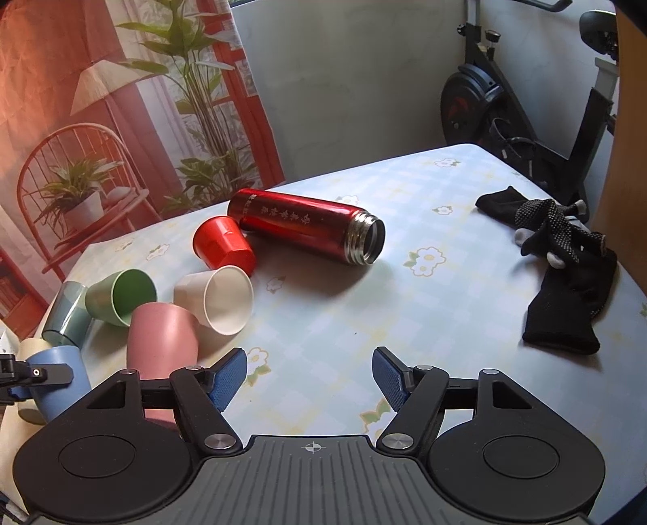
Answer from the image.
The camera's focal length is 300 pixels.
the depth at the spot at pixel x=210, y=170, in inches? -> about 37.8 in
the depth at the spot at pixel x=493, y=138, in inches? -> about 23.5 in
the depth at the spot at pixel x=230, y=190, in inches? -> about 40.9 in
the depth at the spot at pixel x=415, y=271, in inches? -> about 11.5 in
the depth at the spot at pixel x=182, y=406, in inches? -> about 2.8 in
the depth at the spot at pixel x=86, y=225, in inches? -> about 30.1 in
